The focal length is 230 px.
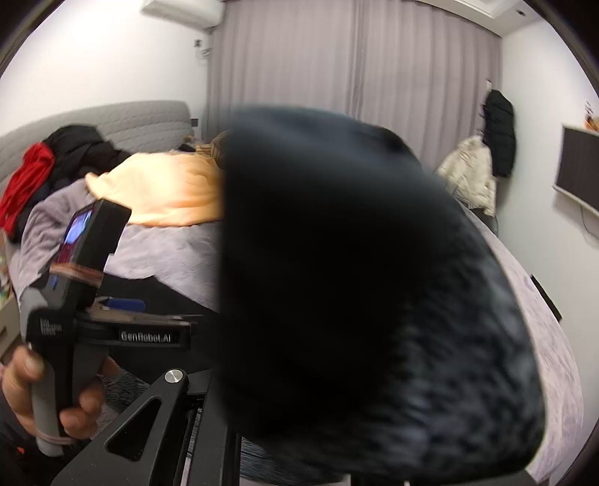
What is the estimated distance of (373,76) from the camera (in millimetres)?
1341

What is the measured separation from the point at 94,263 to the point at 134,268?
322 millimetres

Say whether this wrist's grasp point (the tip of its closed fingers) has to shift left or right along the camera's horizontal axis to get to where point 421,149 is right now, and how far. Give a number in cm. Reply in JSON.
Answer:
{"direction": "right", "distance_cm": 106.6}

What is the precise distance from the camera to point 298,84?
1.533m

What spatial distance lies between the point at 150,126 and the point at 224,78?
1.009 meters

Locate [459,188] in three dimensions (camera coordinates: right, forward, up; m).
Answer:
(1.362, 1.460, 0.548)

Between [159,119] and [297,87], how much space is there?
1.123 metres

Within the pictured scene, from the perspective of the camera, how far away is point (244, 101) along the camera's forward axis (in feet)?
5.674

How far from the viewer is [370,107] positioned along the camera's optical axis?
149.8 cm

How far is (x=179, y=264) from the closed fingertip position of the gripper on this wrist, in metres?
0.354

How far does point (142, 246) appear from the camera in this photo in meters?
0.452

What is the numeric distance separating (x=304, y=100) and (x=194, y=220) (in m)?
1.635

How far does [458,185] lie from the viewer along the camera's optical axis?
1.466 meters

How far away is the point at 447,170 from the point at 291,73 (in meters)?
1.572

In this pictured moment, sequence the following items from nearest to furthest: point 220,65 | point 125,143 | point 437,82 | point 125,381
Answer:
point 125,381 → point 125,143 → point 437,82 → point 220,65

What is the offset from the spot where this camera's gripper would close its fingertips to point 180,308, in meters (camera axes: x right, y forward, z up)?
(-0.156, 0.156, -0.038)

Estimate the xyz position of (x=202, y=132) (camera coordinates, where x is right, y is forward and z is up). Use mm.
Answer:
(-937, 2011, 1269)

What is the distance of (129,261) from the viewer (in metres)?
0.402

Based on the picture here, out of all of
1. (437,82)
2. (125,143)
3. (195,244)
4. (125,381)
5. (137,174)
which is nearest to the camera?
(125,381)

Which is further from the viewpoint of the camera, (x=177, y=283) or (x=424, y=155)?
(x=424, y=155)

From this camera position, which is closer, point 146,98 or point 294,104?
point 146,98

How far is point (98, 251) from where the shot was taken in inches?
4.62

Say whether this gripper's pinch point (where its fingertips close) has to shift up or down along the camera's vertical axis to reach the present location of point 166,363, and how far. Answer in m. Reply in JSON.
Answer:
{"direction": "down", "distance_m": 0.088}

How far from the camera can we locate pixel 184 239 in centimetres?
48.7

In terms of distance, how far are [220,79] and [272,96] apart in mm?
606

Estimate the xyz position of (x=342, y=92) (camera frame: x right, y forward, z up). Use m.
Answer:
(0.400, 1.488, 1.315)

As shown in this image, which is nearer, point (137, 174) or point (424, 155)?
point (137, 174)
